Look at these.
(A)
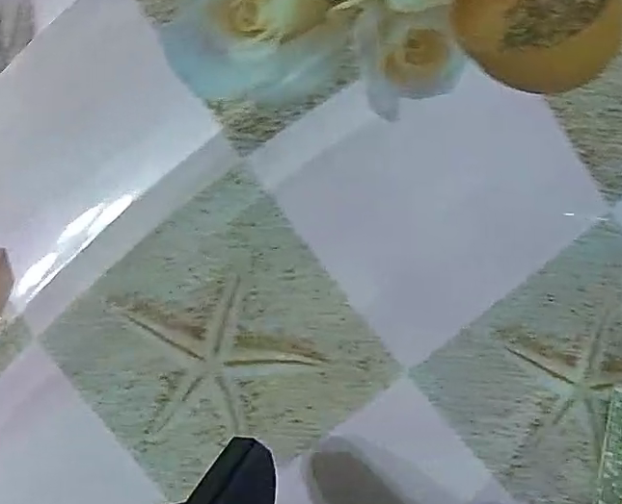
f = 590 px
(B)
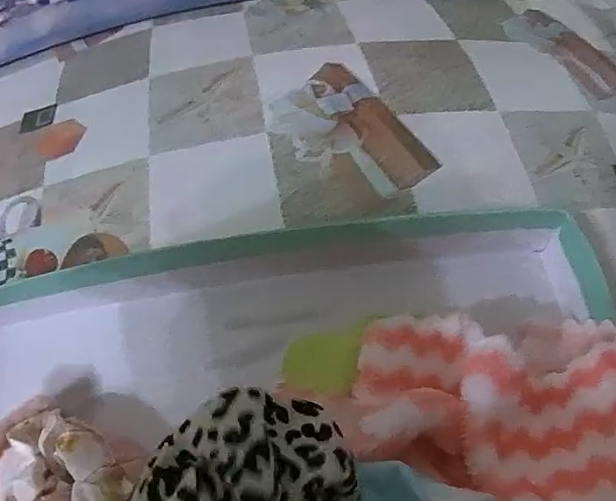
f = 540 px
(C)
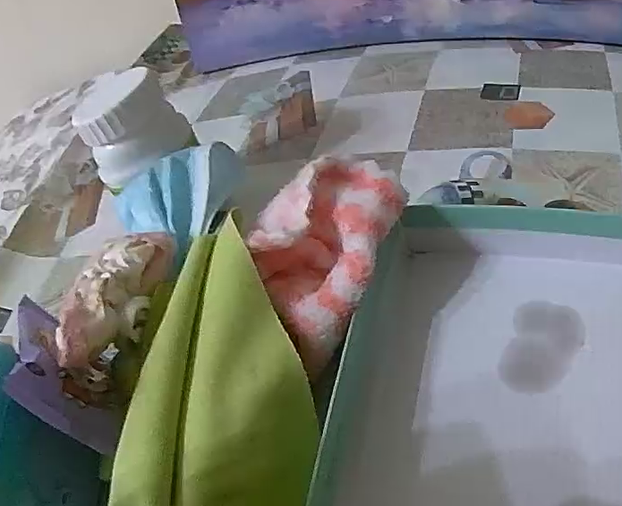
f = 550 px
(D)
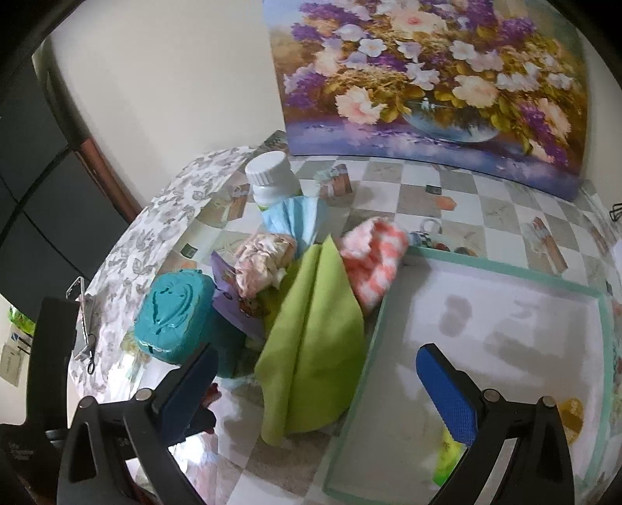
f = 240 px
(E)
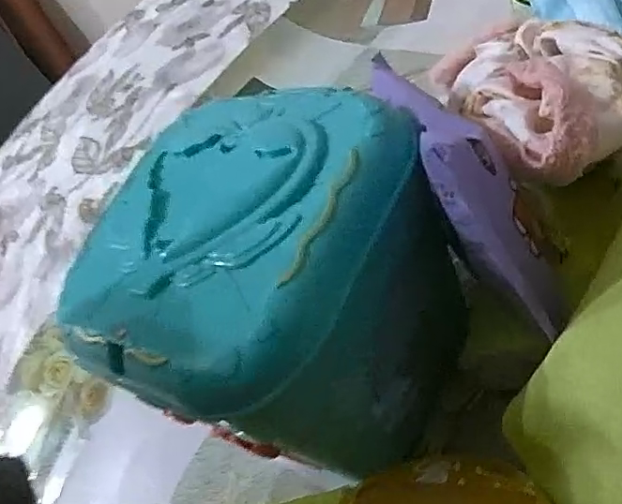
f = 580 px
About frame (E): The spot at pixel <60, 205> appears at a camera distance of 35.9 centimeters.
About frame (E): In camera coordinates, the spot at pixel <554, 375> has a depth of 10.8 centimeters.
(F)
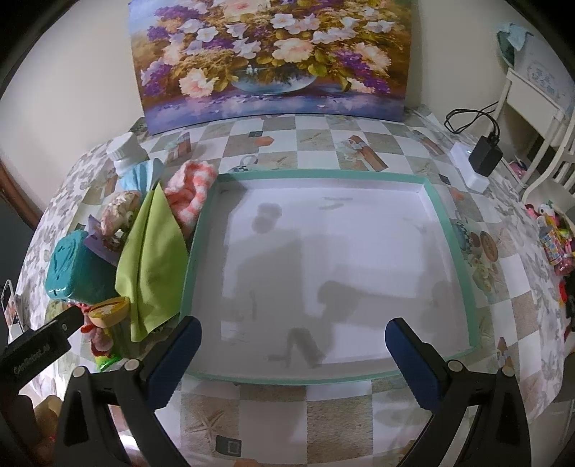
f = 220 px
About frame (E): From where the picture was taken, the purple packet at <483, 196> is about 10.8 centimeters away.
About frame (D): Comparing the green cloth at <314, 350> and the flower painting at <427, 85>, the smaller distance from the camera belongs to the green cloth.
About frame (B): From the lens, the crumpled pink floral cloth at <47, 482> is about 16.0 centimeters away.
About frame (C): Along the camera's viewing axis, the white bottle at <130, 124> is 28.0 centimeters out.
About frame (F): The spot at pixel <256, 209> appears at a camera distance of 26.6 centimeters.
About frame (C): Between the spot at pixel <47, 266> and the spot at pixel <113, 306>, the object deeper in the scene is the spot at pixel <47, 266>.
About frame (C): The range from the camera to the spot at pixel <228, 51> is 48.3 centimeters.
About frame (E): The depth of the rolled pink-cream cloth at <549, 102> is 11.5 centimeters.
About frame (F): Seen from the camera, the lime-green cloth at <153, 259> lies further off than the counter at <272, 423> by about 3.6 centimeters.
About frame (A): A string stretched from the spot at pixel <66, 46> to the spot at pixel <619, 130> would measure 13.5 centimeters.
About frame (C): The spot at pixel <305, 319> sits 21.4 centimeters from the camera.
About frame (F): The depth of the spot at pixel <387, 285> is 21.4 centimeters.
